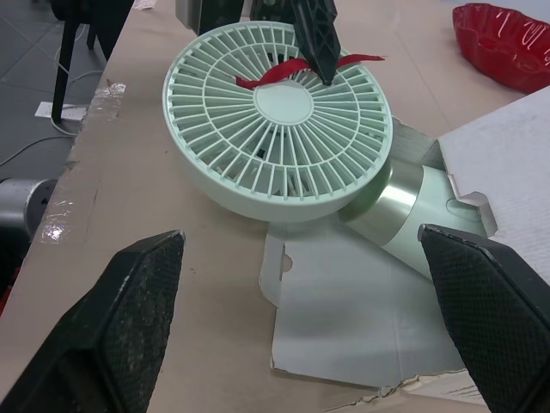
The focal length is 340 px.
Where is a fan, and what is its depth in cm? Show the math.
Location: (285, 151)
Edges: (170, 67), (371, 179)
Apparent span = sqrt((371 - 170)**2 + (179 - 67)**2) = 230 px
Real span ~ 13.3 cm
Distance from the camera = focal length * real span / apparent span = 340 * 13.3 / 230 = 19.7 cm
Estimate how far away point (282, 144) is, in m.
0.19
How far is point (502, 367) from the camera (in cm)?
6.5
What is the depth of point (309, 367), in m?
0.20
